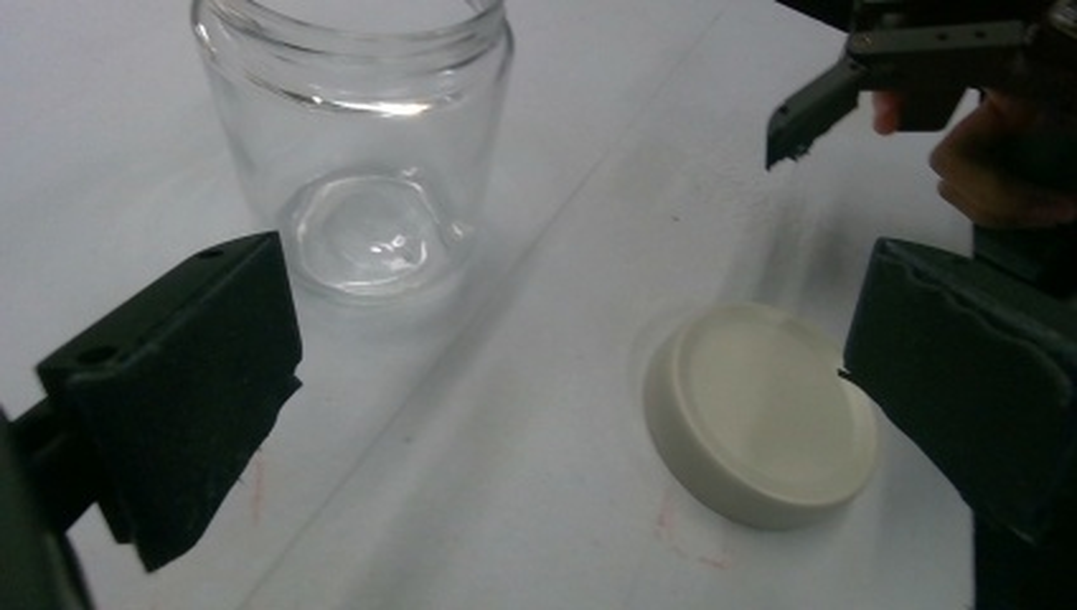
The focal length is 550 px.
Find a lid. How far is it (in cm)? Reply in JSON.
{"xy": [760, 413], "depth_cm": 19.2}
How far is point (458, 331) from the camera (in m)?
0.21
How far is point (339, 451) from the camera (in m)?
0.17
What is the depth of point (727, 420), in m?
0.19
